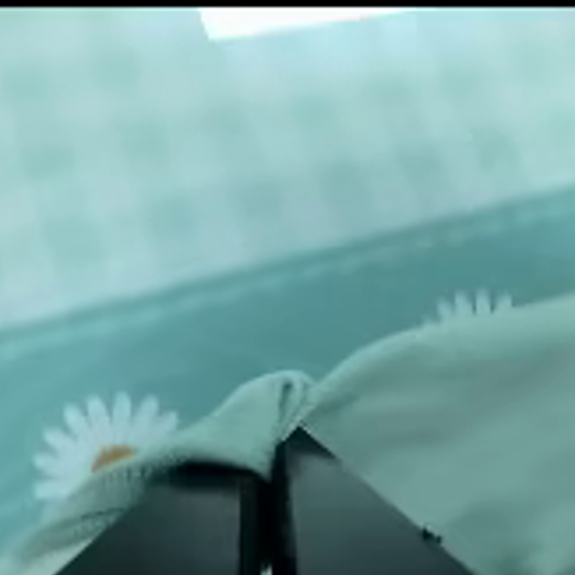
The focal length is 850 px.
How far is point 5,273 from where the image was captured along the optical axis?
65.7cm

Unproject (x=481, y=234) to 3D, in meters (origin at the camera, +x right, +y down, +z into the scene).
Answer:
(0.174, -0.047, 0.763)

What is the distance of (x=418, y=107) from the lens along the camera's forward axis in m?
0.809

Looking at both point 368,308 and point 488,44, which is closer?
point 368,308

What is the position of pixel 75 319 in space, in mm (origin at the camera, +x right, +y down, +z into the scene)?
(-164, 25, 653)

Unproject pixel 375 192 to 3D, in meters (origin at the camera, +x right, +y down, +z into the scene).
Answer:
(0.078, -0.085, 0.759)

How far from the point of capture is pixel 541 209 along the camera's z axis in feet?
2.585

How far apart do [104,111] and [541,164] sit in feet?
1.338

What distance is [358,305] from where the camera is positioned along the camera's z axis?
0.708 meters

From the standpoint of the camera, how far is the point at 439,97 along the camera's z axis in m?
0.819

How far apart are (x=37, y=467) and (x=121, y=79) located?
0.353 meters

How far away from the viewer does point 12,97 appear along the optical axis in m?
0.727

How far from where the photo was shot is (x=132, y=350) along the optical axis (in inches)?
25.67

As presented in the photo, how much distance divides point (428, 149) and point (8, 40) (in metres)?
0.389

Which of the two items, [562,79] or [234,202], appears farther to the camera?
[562,79]

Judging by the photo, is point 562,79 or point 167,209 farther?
point 562,79

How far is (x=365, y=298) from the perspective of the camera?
0.712 m

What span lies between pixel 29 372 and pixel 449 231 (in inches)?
14.86

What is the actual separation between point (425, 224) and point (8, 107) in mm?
373

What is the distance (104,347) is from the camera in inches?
25.53

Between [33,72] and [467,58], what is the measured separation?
0.415m
